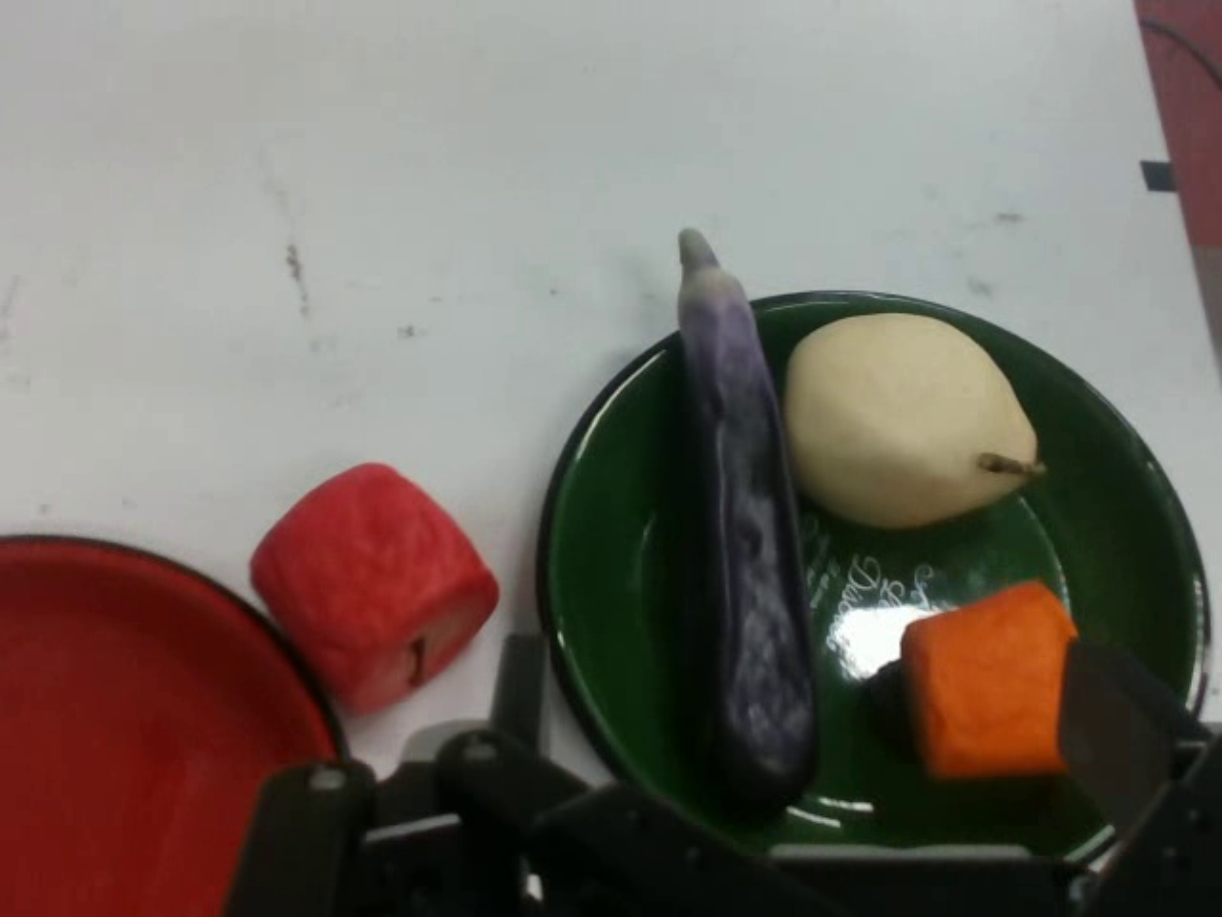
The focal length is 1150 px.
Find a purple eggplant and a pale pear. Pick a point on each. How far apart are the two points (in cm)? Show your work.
Purple eggplant: at (743, 554), depth ≈ 37.1 cm
Pale pear: at (900, 419), depth ≈ 38.0 cm
Offset across the image ≈ 6.8 cm
Depth offset = 38.0 - 37.1 = 0.9 cm
Total distance = sqrt(offset across the image^2 + depth offset^2) = sqrt(6.8^2 + 0.9^2) = 6.9 cm
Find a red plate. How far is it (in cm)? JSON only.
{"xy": [132, 725], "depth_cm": 38.2}
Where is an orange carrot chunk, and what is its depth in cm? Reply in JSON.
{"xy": [984, 679], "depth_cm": 34.6}
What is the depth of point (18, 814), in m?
0.370
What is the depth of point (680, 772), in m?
0.374
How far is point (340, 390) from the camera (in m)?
0.456
